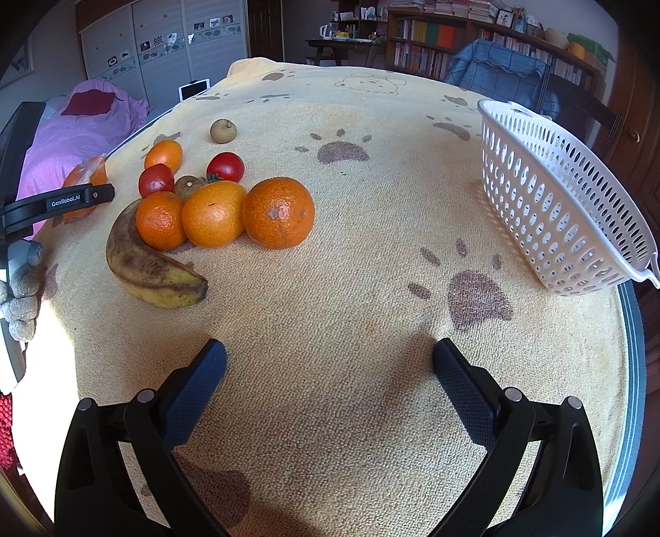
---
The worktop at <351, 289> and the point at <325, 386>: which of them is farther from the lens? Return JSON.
{"estimate": "worktop at <351, 289>"}

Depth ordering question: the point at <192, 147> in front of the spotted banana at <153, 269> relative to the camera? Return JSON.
{"estimate": false}

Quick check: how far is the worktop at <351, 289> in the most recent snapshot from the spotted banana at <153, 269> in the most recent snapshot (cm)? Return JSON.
{"estimate_cm": 10.4}

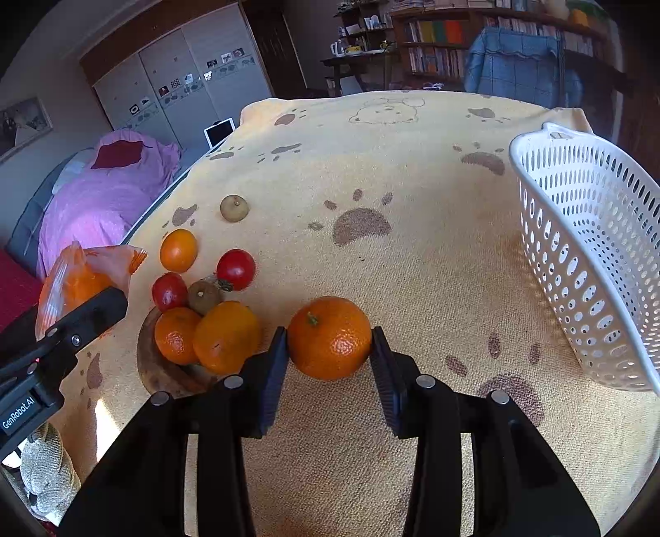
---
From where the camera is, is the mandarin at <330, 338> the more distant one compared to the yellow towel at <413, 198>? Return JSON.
{"estimate": false}

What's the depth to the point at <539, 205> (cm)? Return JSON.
{"estimate_cm": 7.7}

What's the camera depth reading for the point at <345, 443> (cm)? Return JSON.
{"estimate_cm": 10.3}

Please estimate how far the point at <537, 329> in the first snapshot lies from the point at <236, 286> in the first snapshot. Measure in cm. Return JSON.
{"estimate_cm": 17.6}

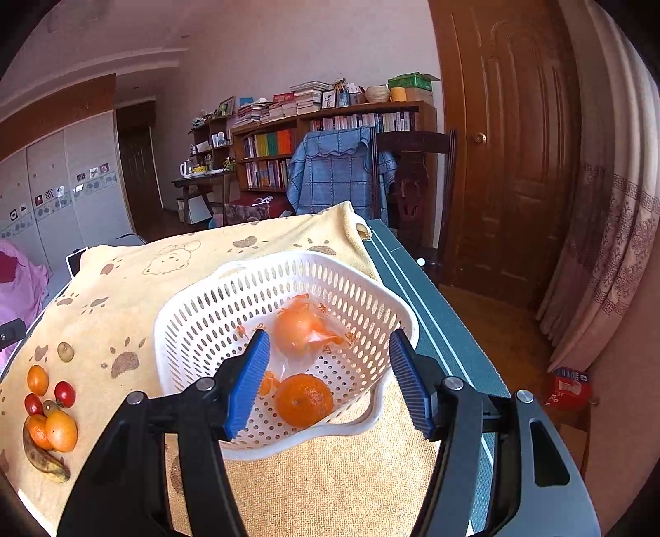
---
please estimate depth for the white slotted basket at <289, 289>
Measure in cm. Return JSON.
{"estimate_cm": 24.9}

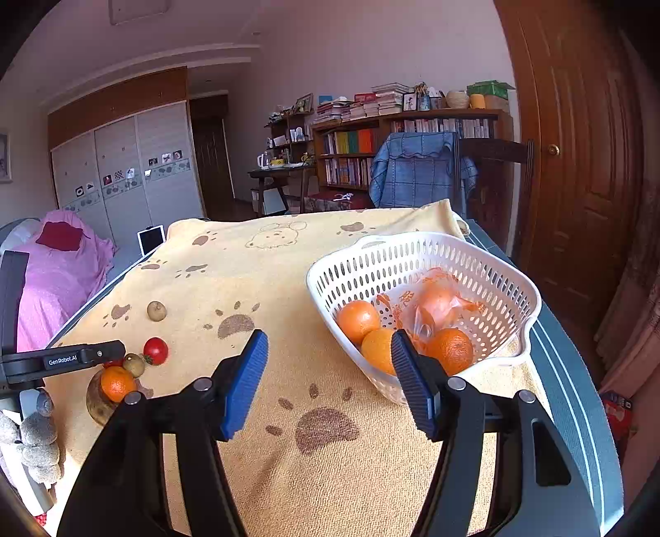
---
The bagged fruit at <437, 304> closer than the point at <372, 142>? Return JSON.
{"estimate": true}

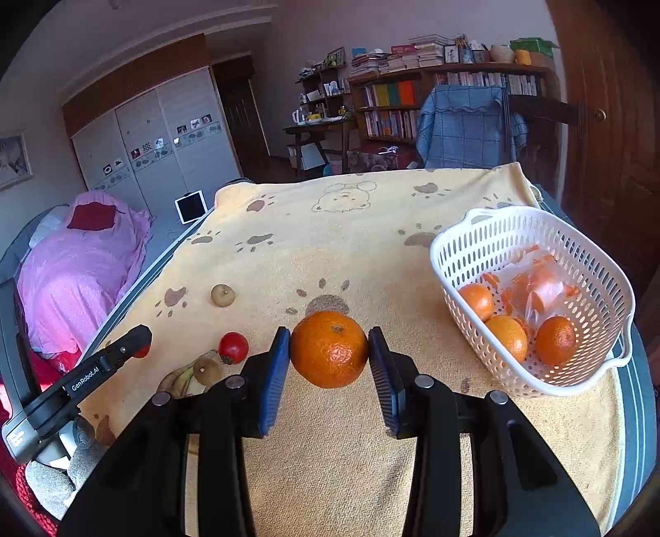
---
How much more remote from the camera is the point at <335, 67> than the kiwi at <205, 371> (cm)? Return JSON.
{"estimate_cm": 174.4}

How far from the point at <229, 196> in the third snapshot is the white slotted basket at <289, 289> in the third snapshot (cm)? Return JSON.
{"estimate_cm": 207.4}

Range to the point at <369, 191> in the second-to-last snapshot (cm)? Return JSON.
{"estimate_cm": 145.1}

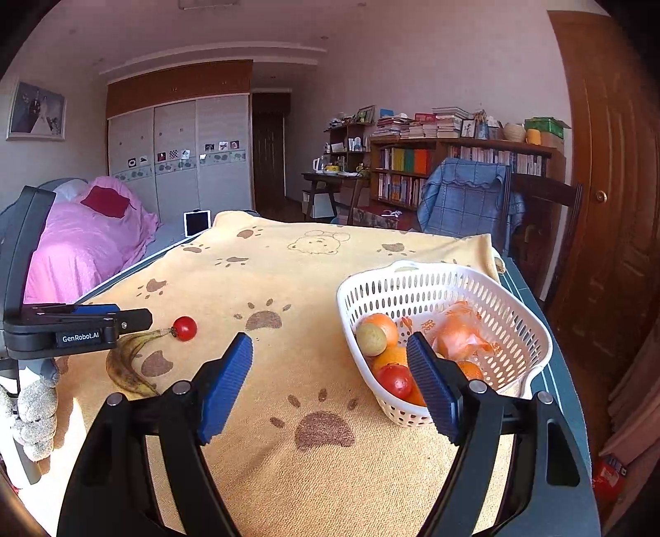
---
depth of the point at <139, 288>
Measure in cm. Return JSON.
{"estimate_cm": 34.9}

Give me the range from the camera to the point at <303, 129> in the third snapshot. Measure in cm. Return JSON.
{"estimate_cm": 143.7}

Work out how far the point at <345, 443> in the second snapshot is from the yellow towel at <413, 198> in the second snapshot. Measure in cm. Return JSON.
{"estimate_cm": 17.6}

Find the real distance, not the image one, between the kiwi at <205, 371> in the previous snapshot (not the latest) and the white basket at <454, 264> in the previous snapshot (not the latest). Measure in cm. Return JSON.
{"estimate_cm": 23.5}

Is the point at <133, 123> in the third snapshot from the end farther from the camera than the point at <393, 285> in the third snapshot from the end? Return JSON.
{"estimate": true}

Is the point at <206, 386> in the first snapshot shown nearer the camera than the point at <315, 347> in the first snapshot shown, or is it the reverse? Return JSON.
{"estimate": "point at <206, 386> in the first snapshot shown"}

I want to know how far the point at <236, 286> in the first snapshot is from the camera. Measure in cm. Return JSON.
{"estimate_cm": 13.0}

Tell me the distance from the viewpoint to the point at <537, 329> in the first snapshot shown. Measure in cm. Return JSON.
{"estimate_cm": 10.9}

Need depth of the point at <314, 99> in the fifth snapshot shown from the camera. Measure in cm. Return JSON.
{"estimate_cm": 240.4}

